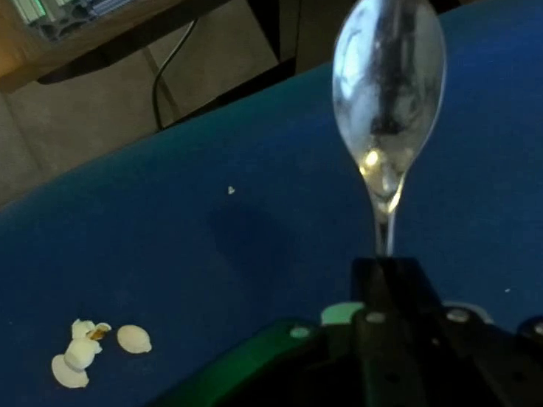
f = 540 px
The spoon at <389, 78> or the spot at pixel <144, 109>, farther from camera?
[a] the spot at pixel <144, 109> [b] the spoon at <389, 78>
[a]

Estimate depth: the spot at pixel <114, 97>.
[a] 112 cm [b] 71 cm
[a]

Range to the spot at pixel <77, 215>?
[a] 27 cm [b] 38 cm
[a]

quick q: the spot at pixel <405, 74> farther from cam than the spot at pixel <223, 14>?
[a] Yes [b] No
[b]

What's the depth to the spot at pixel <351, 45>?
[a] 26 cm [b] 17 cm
[b]

